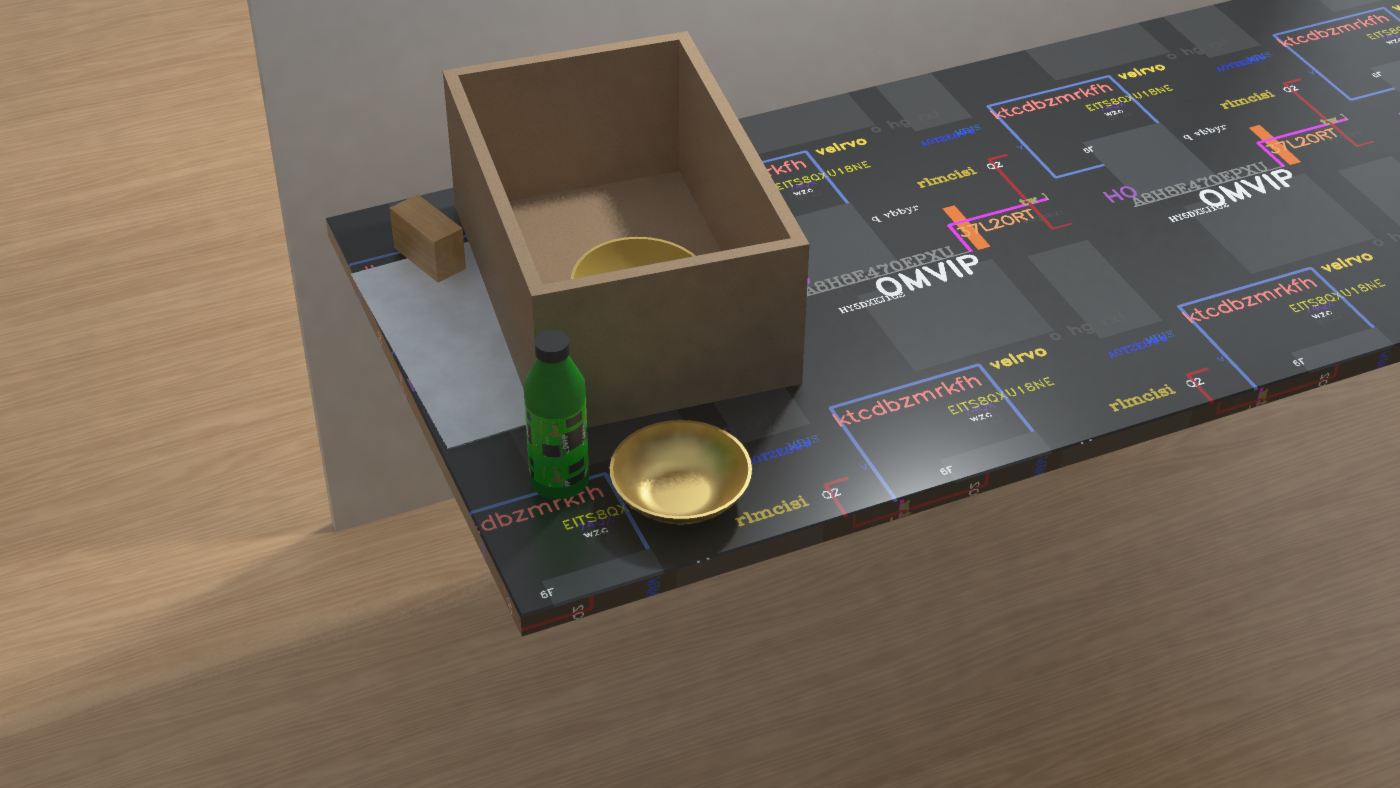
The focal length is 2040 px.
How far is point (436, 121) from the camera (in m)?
2.383
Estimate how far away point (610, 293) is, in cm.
182.2
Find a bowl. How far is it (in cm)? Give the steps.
Pixel: (680, 471)
Edges: (610, 472), (750, 472)
Apparent span = 750 - 610 = 140 px
Physical span ≈ 12.7 cm
Depth = focal length · physical span / apparent span = 2040 · 12.7 / 140 = 185.1 cm
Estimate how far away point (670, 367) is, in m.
1.903
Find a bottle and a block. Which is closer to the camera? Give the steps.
Bottle: pixel (556, 419), depth ≈ 178.3 cm
Block: pixel (428, 238), depth ≈ 204.9 cm
Depths: 178.3 < 204.9
Closer: bottle
